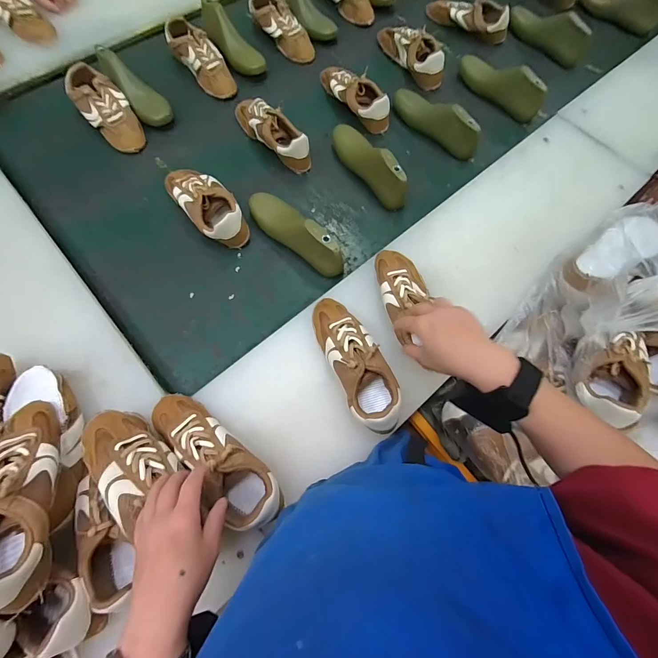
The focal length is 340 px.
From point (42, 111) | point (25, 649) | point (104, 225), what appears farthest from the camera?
point (42, 111)

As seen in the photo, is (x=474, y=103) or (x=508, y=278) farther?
(x=474, y=103)

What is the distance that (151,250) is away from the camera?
0.661m

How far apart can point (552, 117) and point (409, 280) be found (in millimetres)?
613

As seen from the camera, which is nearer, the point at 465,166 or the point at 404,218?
the point at 404,218

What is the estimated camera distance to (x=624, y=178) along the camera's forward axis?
72.4 cm

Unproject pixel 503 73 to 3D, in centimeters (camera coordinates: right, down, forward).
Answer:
(41.5, -60.6, 80.5)

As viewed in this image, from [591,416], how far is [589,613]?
0.240m

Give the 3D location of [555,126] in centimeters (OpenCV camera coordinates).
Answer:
(50.6, -45.3, 76.0)

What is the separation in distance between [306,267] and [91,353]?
15.21 inches

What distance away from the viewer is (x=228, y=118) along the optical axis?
0.795m

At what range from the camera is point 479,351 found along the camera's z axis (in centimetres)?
34.7

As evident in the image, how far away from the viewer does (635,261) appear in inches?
19.82

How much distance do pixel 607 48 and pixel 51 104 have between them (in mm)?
1568

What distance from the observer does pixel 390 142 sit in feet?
2.599

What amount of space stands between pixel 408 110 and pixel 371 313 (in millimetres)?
556

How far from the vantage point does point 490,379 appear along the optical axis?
1.098 feet

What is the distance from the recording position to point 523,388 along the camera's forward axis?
320 mm

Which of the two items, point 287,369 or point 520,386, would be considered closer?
point 520,386

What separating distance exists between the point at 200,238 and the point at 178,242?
0.043 m

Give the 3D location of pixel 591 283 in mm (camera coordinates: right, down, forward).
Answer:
(377, -65, 487)

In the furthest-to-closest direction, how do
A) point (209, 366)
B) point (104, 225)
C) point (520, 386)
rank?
point (104, 225) > point (209, 366) > point (520, 386)

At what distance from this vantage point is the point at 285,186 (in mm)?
721
